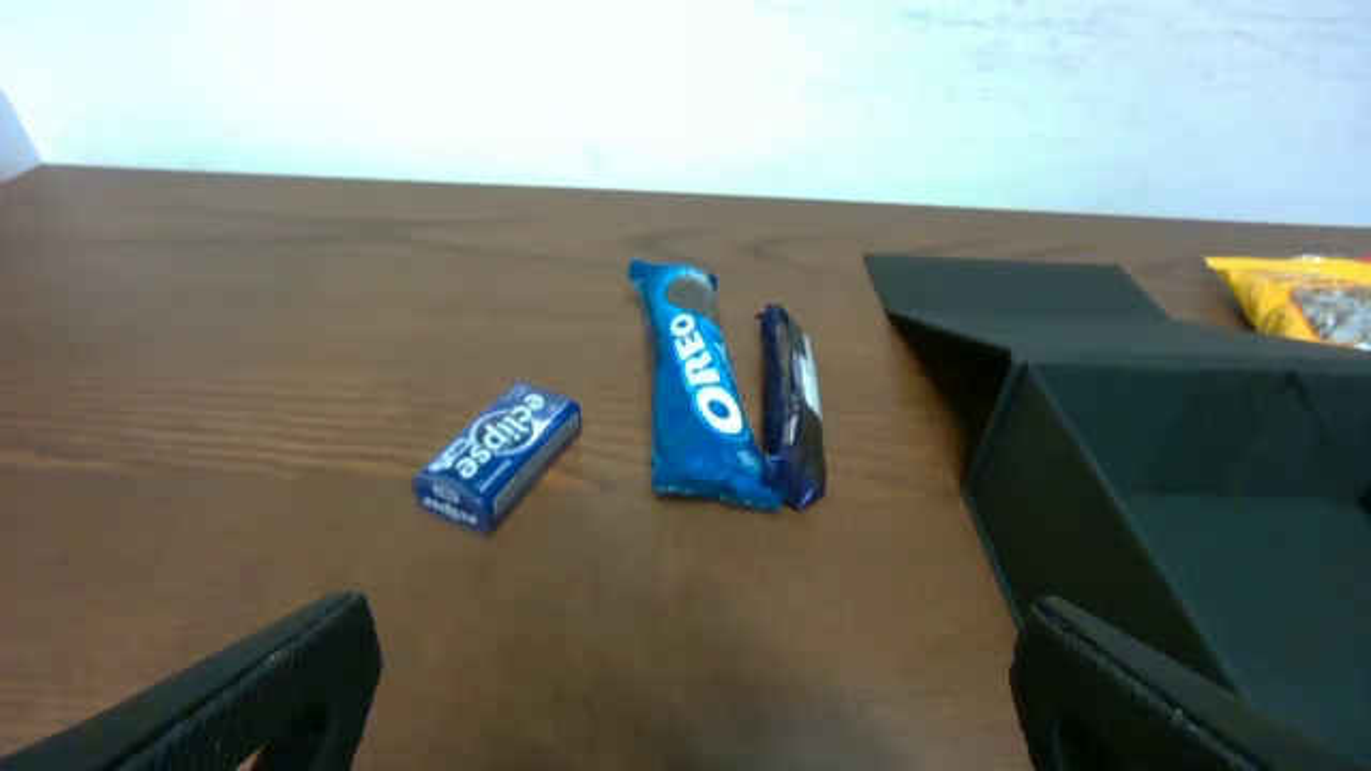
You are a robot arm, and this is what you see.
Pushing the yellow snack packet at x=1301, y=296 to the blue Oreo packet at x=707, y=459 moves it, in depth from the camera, closer
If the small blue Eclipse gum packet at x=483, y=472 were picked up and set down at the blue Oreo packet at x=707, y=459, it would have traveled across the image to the right.
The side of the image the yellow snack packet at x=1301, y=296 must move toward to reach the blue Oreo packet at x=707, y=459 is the left.
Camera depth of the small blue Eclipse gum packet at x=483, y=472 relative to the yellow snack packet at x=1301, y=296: closer.
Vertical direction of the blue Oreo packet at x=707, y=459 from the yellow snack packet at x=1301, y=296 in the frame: down
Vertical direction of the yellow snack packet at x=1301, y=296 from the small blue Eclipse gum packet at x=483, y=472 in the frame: up
